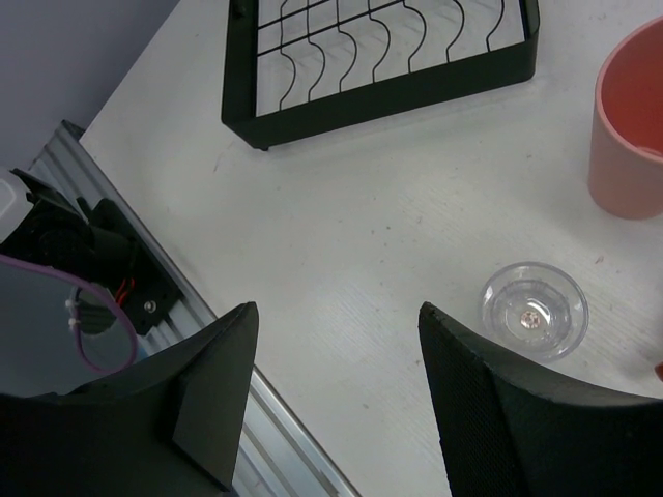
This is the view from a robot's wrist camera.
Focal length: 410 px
- Left/right offset of the orange-red mug with respect to the end effector? [centimeters] Digits only. Use signs: + is right.
= 17.4
- How far must the end effector move forward until its tips are level with the orange-red mug? [centimeters] Digits only.
= 14.9
